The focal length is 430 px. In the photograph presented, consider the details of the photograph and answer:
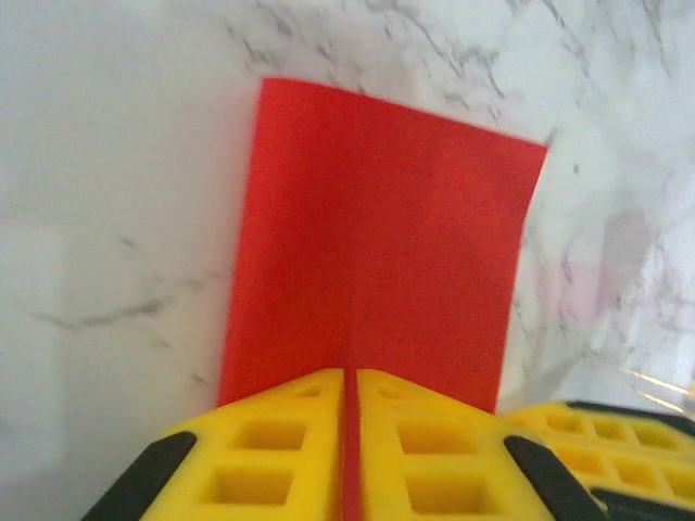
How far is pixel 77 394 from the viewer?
2.44 inches

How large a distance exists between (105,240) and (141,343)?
0.056 ft

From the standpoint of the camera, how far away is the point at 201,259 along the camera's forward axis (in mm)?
70

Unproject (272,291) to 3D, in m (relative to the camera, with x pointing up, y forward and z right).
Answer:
(-0.006, 0.079, -0.014)

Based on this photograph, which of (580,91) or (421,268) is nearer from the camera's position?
(421,268)

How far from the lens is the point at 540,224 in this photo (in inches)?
5.39

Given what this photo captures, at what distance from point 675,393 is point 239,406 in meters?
0.358

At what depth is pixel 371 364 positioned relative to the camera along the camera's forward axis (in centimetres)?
9.9

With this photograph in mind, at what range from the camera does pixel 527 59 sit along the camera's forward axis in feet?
0.383

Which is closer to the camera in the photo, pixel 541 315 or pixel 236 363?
pixel 236 363

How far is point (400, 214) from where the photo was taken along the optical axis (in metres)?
0.095

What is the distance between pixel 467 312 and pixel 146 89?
9.5cm

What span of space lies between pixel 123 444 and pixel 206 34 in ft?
0.215

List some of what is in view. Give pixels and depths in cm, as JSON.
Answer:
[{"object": "paper", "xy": [380, 238], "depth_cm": 9.3}]

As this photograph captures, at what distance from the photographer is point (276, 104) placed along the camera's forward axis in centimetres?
7.2

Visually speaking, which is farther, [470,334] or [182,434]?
[470,334]

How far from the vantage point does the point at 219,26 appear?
0.213 feet

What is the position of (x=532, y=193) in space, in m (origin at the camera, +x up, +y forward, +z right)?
(0.020, 0.129, 0.057)
